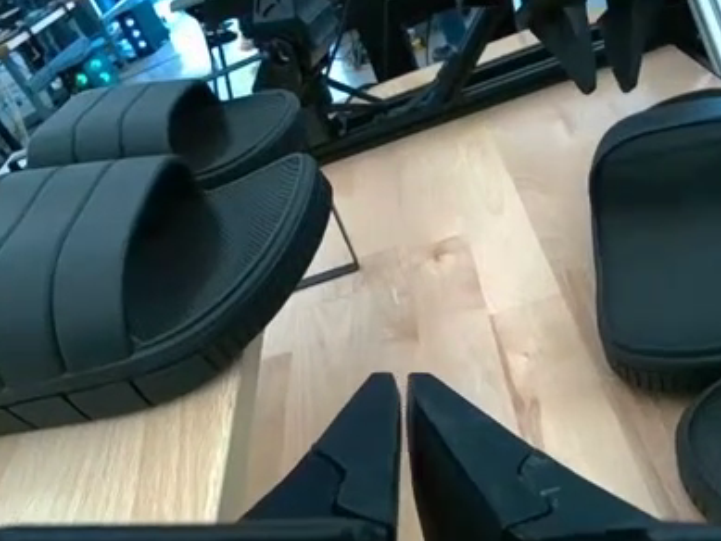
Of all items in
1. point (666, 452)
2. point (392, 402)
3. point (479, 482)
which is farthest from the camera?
point (666, 452)

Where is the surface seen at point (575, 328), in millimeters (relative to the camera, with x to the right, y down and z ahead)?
(127, 35, 357)

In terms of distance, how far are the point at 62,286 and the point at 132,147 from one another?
0.12 m

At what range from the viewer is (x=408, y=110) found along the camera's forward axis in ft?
2.10

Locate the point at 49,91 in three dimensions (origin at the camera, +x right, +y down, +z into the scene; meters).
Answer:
(-2.404, -1.379, 4.574)

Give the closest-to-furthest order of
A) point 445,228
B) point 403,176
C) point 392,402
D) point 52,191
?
point 392,402 → point 52,191 → point 445,228 → point 403,176

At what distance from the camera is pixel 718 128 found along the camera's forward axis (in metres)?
0.36

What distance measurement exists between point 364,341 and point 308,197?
0.716 ft

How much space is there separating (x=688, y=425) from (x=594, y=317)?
4.28 inches

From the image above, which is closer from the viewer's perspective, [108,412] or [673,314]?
[108,412]

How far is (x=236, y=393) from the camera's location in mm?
191

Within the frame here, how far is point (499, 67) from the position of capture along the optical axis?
660 mm

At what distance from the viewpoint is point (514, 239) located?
1.455 ft

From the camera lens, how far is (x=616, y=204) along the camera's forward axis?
0.39 m

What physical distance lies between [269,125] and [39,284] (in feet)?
0.49

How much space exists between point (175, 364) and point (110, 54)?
519.8 cm

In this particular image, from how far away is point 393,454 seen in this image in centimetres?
7.4

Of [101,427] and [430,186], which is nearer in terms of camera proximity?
[101,427]

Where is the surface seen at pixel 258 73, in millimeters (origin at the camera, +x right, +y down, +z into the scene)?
(-103, -198, 605)

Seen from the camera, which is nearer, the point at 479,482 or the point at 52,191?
the point at 479,482

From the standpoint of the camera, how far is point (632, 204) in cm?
38.0

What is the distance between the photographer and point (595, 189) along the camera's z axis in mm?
396

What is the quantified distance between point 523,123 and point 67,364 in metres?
0.49
